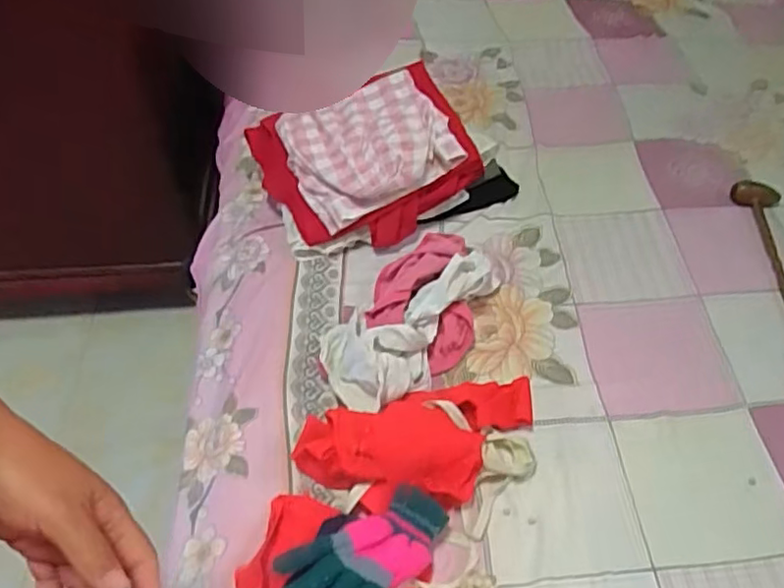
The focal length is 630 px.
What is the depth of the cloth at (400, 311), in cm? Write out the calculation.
Edges: (477, 250), (343, 405)
Real span ≈ 27.2 cm
Span in the image = sqrt((477 - 343)^2 + (405 - 250)^2) = 205 px
Depth = focal length * real span / span in the image = 630 * 27.2 / 205 = 83.6 cm
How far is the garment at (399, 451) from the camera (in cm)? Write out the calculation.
Edges: (295, 466), (533, 421)
Real span ≈ 28.1 cm
Span in the image = sqrt((533 - 295)^2 + (466 - 421)^2) = 242 px
Depth = focal length * real span / span in the image = 630 * 28.1 / 242 = 73.2 cm
